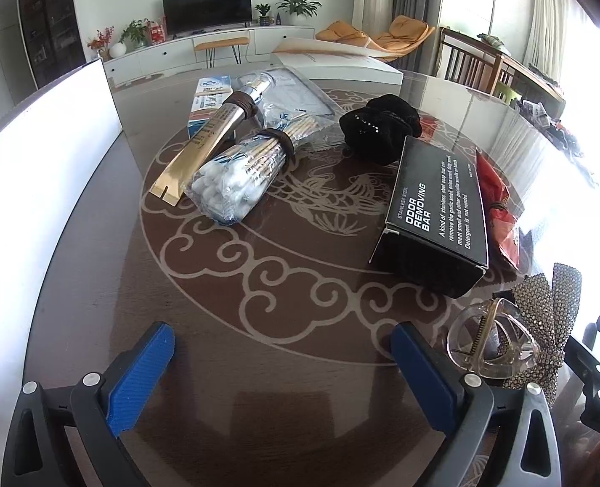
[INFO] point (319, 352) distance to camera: 11 centimeters
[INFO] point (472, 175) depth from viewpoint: 15 centimeters
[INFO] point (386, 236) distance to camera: 12 centimeters
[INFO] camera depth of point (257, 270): 14 centimeters
